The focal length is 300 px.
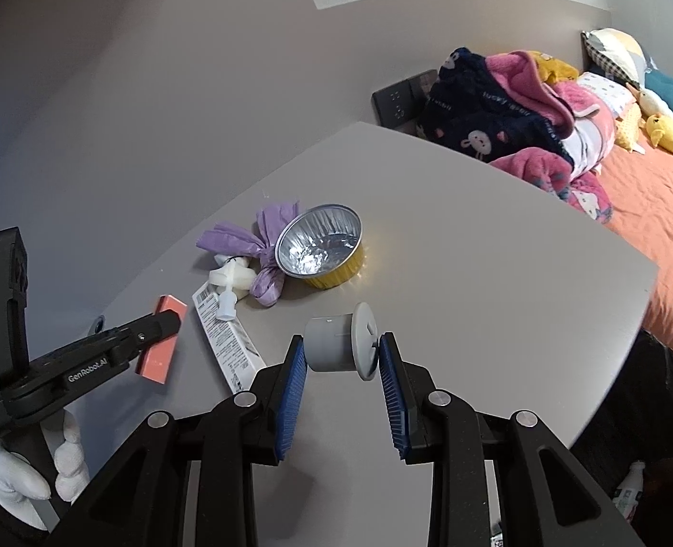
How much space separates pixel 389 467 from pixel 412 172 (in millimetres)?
305

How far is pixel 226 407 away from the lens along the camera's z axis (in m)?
0.07

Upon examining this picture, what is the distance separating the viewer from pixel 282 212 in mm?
346

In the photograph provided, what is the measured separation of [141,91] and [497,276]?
0.46 metres

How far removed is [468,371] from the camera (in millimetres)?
177

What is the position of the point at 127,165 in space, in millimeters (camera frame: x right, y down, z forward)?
(-290, -147, 309)

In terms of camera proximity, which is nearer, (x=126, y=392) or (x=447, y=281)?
(x=447, y=281)

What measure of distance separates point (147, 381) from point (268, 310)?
6.84 inches

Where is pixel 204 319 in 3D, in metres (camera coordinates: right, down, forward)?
(-0.125, 0.043, 0.254)

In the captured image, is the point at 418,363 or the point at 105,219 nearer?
the point at 418,363

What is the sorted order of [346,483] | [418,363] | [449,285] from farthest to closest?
1. [449,285]
2. [418,363]
3. [346,483]

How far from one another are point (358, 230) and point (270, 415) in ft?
0.62

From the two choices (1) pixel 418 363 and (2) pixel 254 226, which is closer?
(1) pixel 418 363

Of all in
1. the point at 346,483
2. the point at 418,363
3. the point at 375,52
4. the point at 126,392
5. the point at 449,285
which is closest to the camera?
the point at 346,483

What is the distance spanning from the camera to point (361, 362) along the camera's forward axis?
0.10 metres

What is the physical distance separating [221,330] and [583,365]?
0.29m

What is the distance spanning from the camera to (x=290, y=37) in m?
0.32

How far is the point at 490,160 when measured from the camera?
0.39 metres

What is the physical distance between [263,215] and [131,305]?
0.25m

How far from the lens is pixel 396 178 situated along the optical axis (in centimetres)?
33.0

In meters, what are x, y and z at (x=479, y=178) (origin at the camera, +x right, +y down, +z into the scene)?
(0.158, -0.105, 0.285)

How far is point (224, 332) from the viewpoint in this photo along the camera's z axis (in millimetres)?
235

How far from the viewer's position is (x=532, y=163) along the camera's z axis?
304mm
